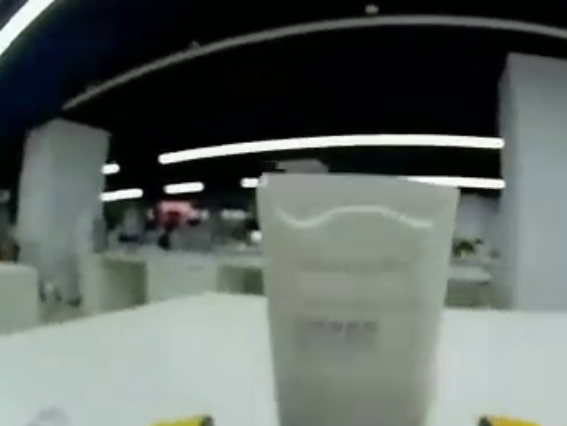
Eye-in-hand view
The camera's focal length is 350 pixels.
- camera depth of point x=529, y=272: 2.13 m.
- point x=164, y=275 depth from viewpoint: 2.89 m.
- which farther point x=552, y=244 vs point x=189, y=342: Point x=552, y=244.
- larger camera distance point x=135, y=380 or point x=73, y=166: Point x=73, y=166.
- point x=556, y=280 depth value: 2.03 m.
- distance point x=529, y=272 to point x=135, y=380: 2.69 m.
